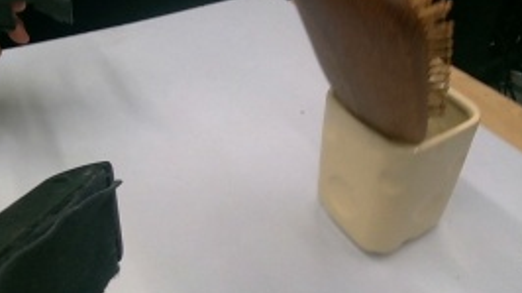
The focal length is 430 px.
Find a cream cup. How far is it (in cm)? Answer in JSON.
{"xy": [395, 177], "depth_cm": 26.1}
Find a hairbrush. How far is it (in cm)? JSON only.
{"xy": [371, 34], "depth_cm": 17.4}
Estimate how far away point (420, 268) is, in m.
0.314
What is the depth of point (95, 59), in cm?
52.3
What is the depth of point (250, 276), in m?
0.307
